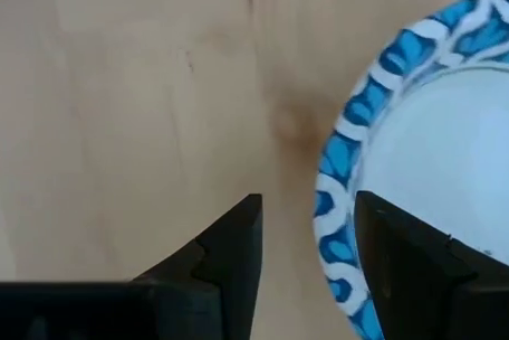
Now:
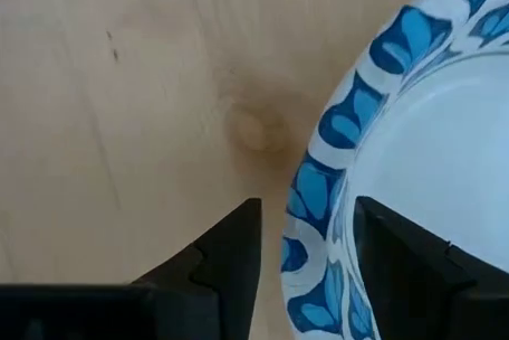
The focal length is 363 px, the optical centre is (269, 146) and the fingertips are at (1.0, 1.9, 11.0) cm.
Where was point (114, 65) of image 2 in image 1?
[190, 77]
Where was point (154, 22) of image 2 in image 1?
[220, 43]
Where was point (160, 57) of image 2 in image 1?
[223, 70]
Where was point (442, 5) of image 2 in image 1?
[428, 28]
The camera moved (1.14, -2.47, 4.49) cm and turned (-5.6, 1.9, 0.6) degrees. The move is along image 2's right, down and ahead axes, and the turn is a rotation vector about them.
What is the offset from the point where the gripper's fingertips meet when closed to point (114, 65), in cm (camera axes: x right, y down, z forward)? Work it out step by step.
In image 1: (190, 77)
Lens distortion: small
With the camera's turn undone = (190, 77) rotated by (5.6, -1.9, -0.6) degrees = (174, 40)
Shift in x = 174 − 114 = 60 px
Pixels from centre = 174 − 269 = -95 px
Depth = (focal length × move right − pixels from centre × move ahead) / shift = (363 × 1.14 − (-95) × 4.49) / 60 = (413.82 − (-426.55)) / 60 = 840.37 / 60 = 14.0 cm
Right of the camera = (x − centre x) × depth / focal length = (114 − 269) × 14.0 / 363 = -6.0 cm
Down from the camera = (y − centre y) × depth / focal length = (65 − 146) × 14.0 / 363 = -3.1 cm
From the fingertips = (right, down, depth) − fingertips = (-6.0, -3.1, 14.0) − (1.0, 1.9, 11.0) = (-7.0, -5.0, 3.0) cm
If I closed now, would that point be between the fingertips? no
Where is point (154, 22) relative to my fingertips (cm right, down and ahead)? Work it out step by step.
In image 1: (220, 43)
Lens distortion: small
With the camera's turn undone = (220, 43) rotated by (5.6, -1.9, -0.6) degrees = (205, 3)
Shift in x = 205 − 154 = 51 px
Pixels from centre = 205 − 269 = -64 px
Depth = (focal length × move right − pixels from centre × move ahead) / shift = (363 × 1.14 − (-64) × 4.49) / 51 = (413.82 − (-287.36)) / 51 = 701.18 / 51 = 13.7 cm
Right of the camera = (x − centre x) × depth / focal length = (154 − 269) × 13.7 / 363 = -4.3 cm
Down from the camera = (y − centre y) × depth / focal length = (22 − 146) × 13.7 / 363 = -4.7 cm
From the fingertips = (right, down, depth) − fingertips = (-4.3, -4.7, 13.7) − (1.0, 1.9, 11.0) = (-5.3, -6.6, 2.7) cm
If I closed now, would that point be between the fingertips? no
